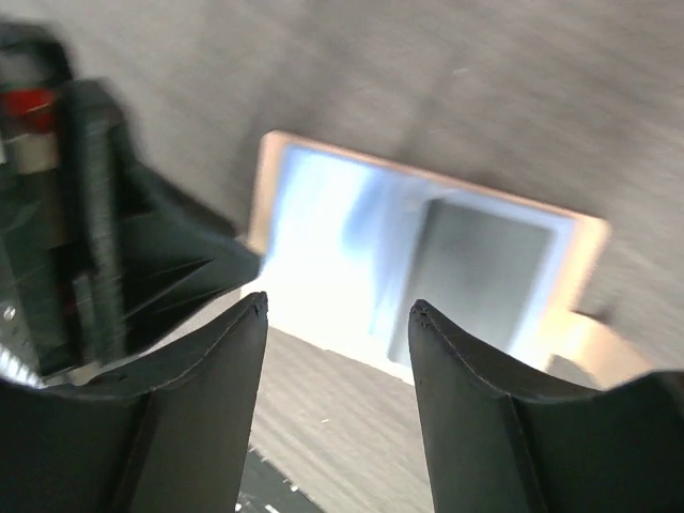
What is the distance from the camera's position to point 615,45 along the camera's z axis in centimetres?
15.1

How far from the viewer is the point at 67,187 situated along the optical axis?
0.111 metres

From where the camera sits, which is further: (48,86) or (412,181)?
(412,181)

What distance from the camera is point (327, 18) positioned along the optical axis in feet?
0.611

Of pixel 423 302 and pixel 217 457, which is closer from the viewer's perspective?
pixel 217 457

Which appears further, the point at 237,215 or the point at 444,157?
the point at 237,215

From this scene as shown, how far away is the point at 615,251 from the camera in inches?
6.59

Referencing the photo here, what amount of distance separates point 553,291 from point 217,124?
183 mm

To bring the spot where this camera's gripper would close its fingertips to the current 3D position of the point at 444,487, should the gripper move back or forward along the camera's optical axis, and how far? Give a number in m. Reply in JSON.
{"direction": "back", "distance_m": 0.051}

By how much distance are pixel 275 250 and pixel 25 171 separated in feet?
0.442

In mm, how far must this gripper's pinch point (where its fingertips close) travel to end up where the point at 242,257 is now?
63

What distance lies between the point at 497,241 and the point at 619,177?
0.051 metres

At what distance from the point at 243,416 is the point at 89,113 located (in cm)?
8.7

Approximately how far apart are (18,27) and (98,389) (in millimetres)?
125

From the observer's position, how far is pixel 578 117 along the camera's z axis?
16.1 cm

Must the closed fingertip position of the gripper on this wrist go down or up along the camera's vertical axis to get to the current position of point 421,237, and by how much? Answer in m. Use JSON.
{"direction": "up", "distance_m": 0.026}

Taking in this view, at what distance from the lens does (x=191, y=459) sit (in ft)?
0.257

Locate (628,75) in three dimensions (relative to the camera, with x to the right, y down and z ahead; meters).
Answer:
(0.105, -0.066, 0.152)

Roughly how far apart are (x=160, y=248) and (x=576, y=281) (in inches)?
6.58

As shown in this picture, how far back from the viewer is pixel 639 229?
16.3cm

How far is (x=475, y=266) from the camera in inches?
7.44

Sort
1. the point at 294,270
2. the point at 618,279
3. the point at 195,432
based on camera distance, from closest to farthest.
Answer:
the point at 195,432
the point at 618,279
the point at 294,270

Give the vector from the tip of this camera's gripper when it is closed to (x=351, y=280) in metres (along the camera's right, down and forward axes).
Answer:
(0.007, -0.006, 0.063)

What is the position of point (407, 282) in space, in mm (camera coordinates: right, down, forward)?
(31, 13, 201)

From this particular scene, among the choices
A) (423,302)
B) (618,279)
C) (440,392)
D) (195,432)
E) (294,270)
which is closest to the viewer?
(195,432)

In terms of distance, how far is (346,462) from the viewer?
0.245 metres

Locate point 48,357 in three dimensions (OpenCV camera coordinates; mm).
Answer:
(-94, 32, 132)
